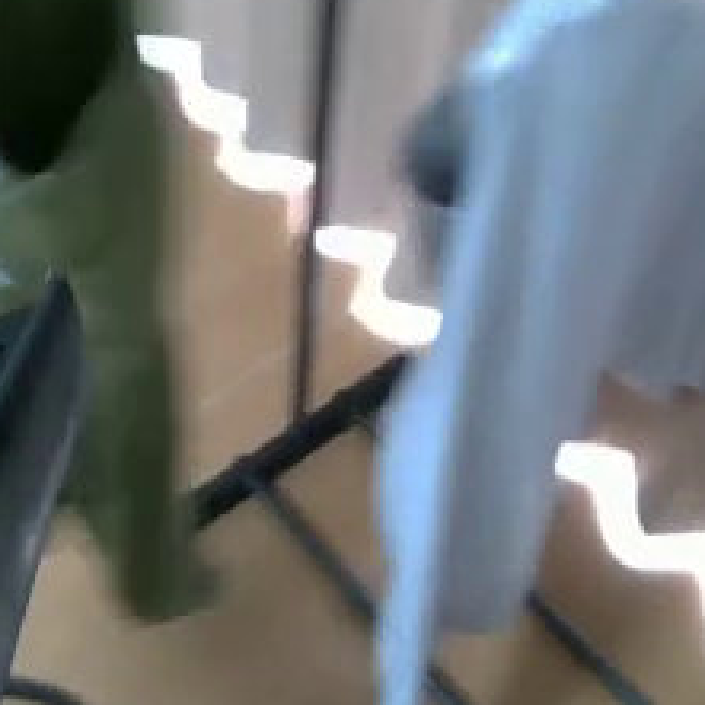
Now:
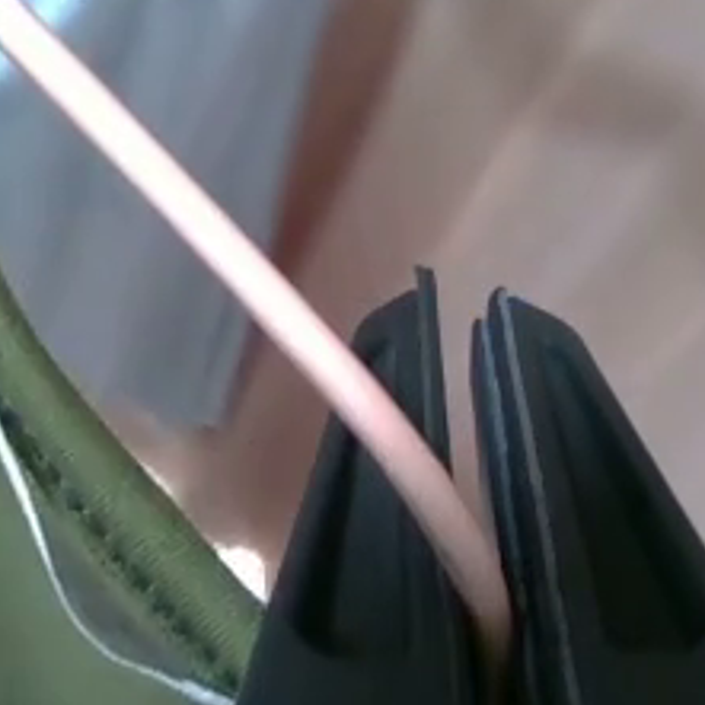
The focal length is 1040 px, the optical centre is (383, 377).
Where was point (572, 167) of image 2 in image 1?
out of view
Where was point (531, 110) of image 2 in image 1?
out of view
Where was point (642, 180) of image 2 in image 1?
out of view
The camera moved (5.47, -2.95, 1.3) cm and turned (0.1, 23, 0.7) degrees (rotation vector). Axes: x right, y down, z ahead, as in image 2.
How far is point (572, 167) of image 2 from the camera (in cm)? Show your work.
In image 1: out of view, so can't triangulate
Depth ≈ 70.7 cm
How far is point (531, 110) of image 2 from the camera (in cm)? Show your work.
In image 1: out of view, so can't triangulate
Depth ≈ 69.3 cm
